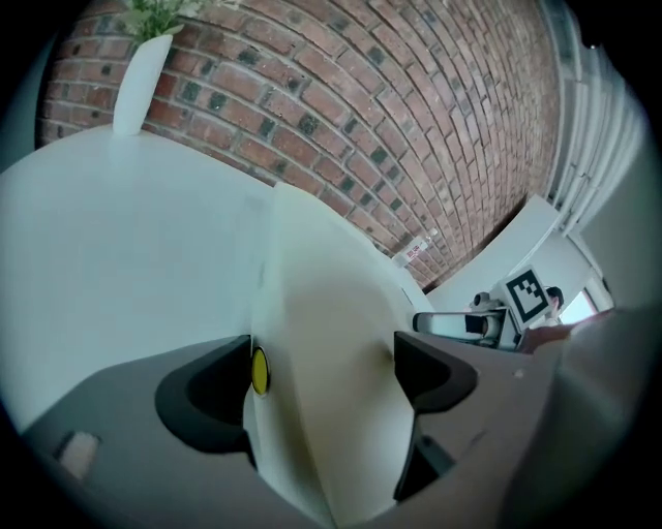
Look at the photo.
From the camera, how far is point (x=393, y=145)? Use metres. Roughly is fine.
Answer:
It's about 0.35 metres away.
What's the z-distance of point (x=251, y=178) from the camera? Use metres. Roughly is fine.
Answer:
Close to 0.32 metres.
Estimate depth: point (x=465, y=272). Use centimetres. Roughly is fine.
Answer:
That's 97 centimetres.
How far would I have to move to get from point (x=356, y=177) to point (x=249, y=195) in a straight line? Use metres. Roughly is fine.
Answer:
It's about 0.28 metres.
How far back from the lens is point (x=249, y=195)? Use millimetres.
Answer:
Point (x=249, y=195) sits about 278 millimetres away.
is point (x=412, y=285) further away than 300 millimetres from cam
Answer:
yep
